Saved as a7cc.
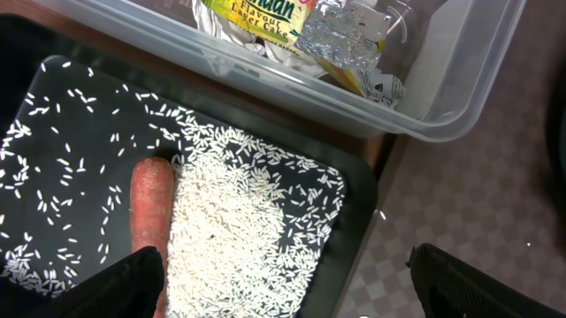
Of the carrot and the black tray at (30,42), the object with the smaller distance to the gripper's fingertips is the carrot.
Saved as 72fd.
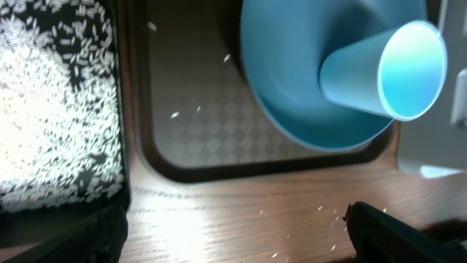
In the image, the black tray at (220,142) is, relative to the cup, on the left.
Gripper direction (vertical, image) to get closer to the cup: up.
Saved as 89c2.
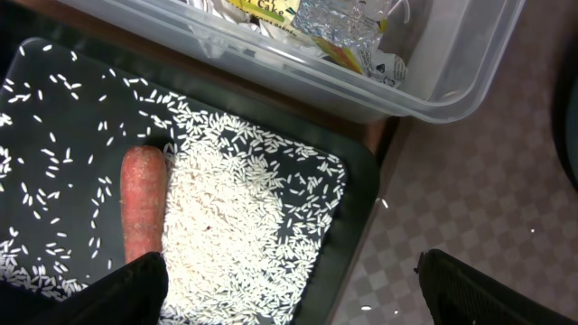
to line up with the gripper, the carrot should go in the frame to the right.
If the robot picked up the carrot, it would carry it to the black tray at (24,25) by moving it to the left in the frame.
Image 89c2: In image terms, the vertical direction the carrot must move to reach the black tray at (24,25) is up.
